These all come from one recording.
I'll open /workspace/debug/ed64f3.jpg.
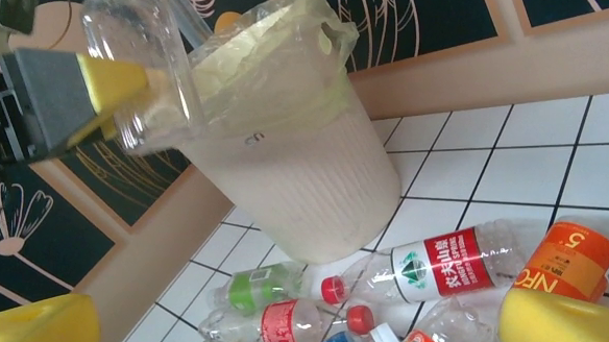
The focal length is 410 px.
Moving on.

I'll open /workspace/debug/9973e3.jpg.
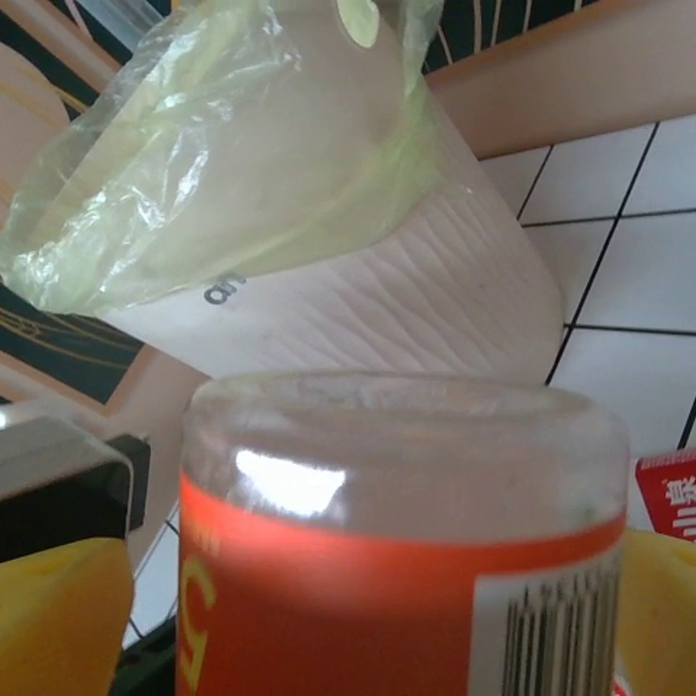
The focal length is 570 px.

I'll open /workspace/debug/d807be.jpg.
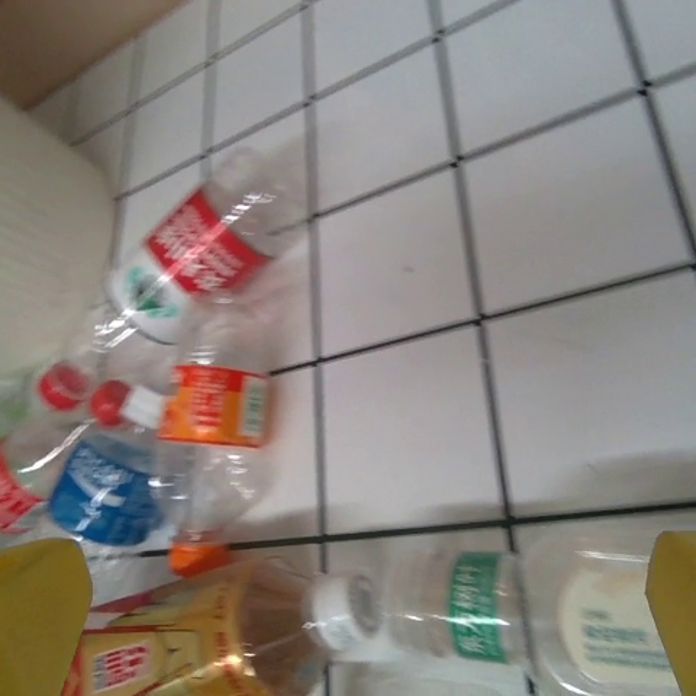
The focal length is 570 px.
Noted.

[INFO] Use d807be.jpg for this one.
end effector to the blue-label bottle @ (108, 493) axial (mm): 181
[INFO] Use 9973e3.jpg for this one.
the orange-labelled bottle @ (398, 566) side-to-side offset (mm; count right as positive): 3
